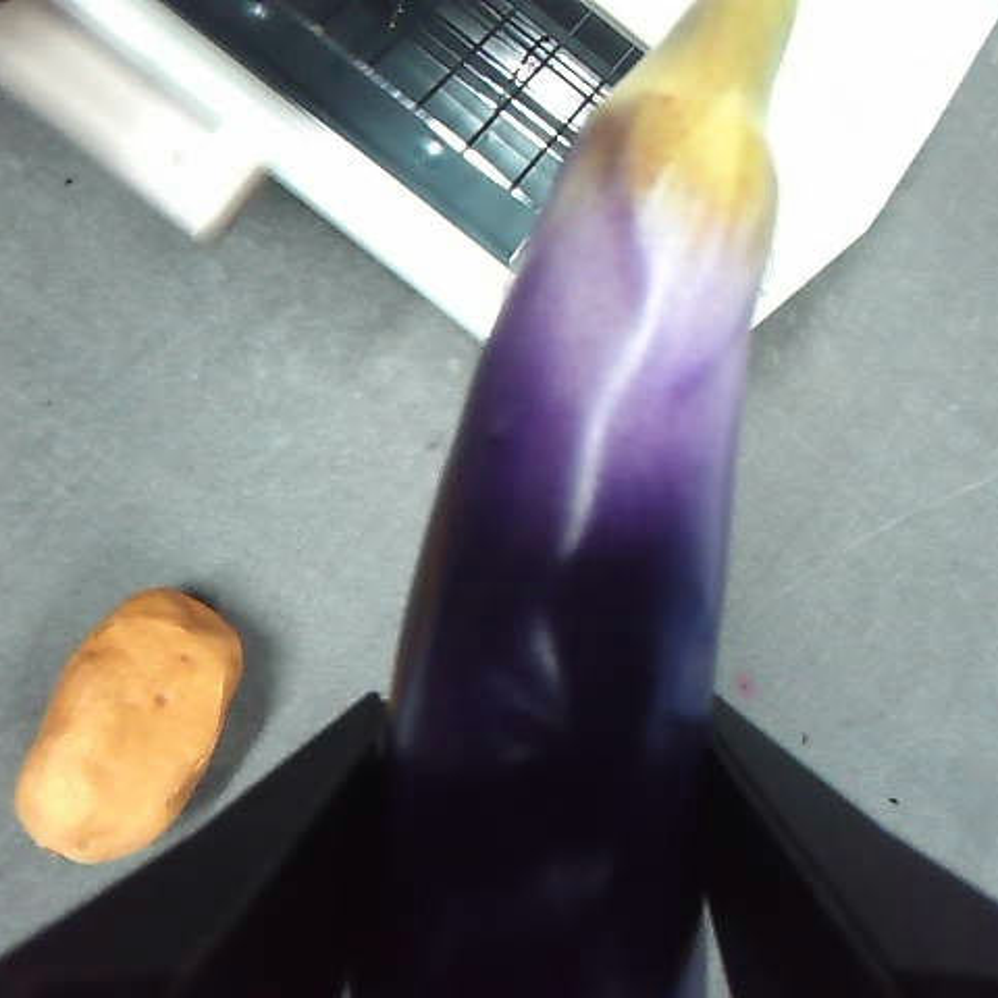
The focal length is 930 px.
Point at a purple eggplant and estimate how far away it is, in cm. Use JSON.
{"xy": [579, 581], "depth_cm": 8.9}
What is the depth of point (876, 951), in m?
0.067
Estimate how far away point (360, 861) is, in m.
0.103
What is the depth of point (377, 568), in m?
0.400
